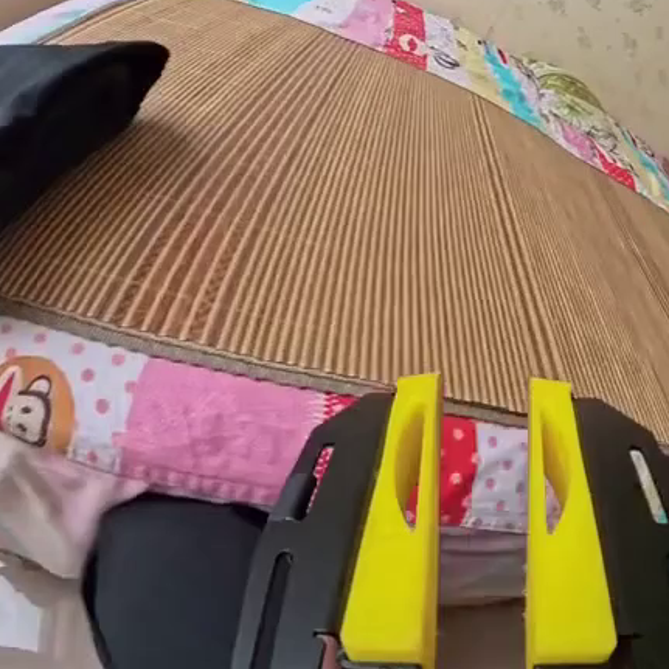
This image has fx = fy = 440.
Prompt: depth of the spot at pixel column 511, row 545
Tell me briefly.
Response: Close to 32.7 cm.

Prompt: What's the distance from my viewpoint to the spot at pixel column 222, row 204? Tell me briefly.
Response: I'd say 41.9 cm.

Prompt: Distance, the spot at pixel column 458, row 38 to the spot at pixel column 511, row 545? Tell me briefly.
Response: 157.9 cm or so.

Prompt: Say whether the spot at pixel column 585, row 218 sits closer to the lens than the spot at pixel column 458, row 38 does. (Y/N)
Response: Y

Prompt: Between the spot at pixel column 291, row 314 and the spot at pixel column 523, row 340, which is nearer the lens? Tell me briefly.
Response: The spot at pixel column 291, row 314 is closer to the camera.

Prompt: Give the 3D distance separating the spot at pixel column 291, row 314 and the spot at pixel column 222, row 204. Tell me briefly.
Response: Close to 14.5 cm.

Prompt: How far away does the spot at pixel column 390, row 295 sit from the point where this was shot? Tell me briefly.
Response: Maybe 39.6 cm.

